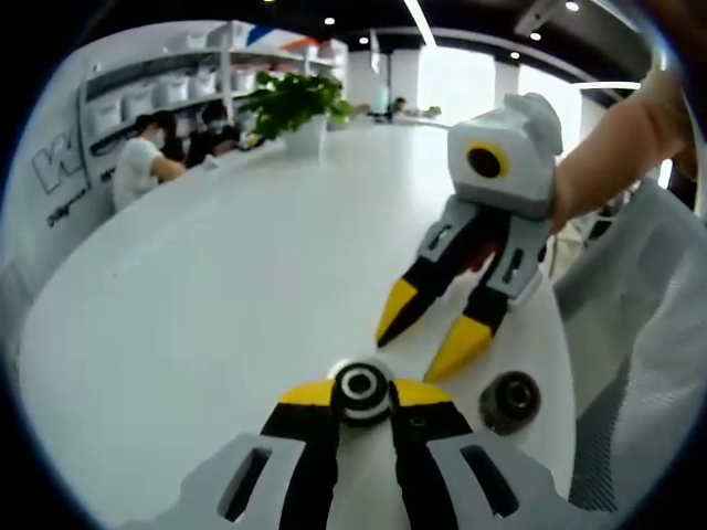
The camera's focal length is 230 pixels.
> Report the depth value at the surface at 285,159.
approx. 64.1 centimeters
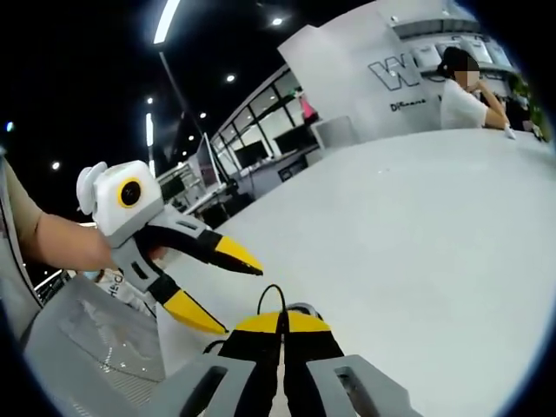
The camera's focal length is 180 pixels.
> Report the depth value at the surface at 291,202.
approx. 50.1 centimeters
